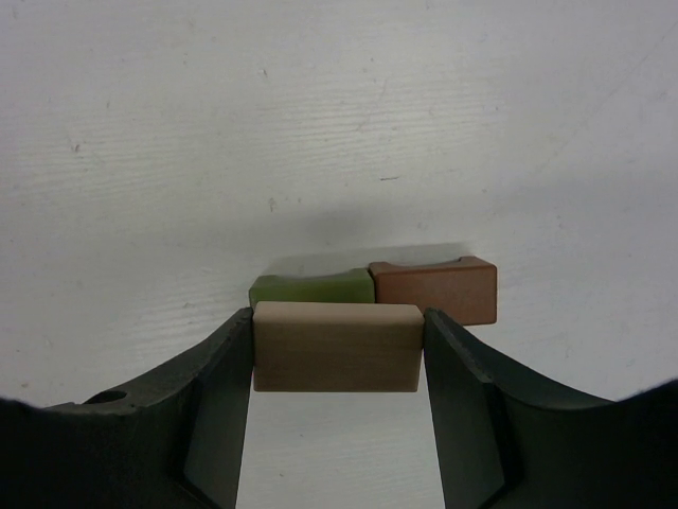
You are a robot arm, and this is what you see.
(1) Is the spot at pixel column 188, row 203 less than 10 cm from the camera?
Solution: Nope
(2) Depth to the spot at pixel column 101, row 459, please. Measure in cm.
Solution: 5.3 cm
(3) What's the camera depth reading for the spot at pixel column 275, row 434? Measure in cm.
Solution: 23.8 cm
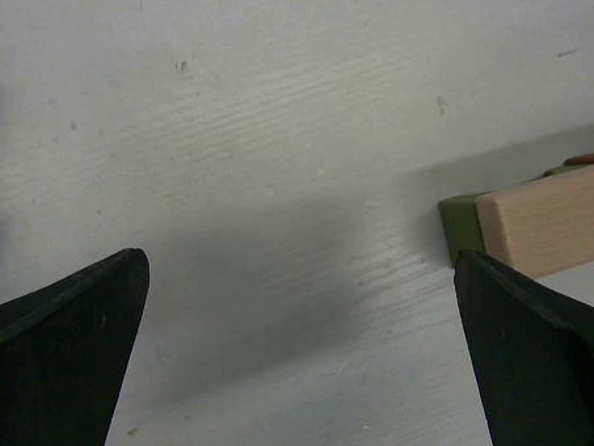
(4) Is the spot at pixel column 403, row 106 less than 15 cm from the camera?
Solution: Nope
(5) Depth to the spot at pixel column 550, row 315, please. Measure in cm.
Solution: 9.0 cm
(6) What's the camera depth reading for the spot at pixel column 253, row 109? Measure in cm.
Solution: 19.8 cm
